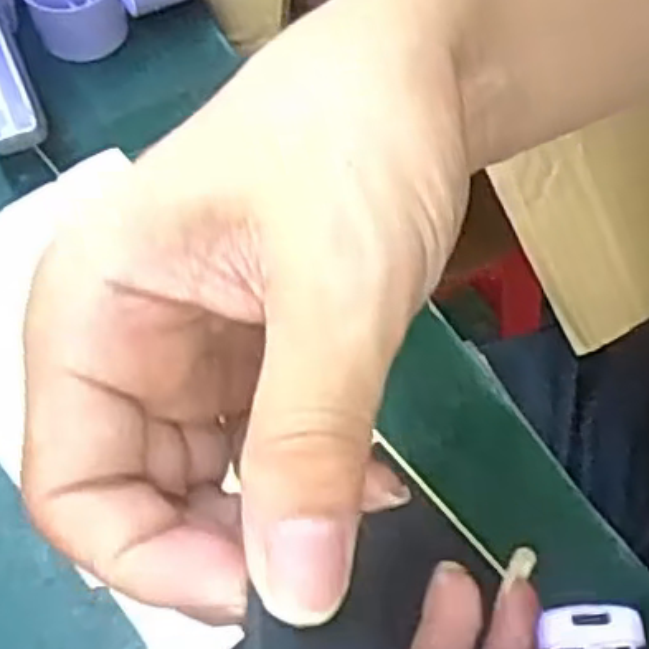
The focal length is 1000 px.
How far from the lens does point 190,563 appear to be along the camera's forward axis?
0.186m

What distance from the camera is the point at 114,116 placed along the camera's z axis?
440 millimetres

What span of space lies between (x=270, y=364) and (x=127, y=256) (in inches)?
1.30

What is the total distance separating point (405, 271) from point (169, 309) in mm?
47

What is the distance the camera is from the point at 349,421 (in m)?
0.180

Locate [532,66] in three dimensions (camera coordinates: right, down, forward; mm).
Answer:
(51, -63, 240)

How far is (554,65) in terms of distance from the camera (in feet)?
0.806

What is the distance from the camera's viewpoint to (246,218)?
0.190 meters

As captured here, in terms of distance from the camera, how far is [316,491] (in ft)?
0.587

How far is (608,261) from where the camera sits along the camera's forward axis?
1.315 ft

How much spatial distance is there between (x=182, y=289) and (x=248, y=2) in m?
0.283

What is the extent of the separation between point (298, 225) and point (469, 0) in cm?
7.1

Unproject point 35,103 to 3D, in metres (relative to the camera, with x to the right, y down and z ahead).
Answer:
(-0.116, -0.090, 0.417)

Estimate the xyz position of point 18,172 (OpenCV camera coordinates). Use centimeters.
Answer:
(-12.5, -6.3, 42.7)

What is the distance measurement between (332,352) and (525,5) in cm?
10.8

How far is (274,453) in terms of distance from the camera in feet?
0.589

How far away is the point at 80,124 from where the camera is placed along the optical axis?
1.424 ft
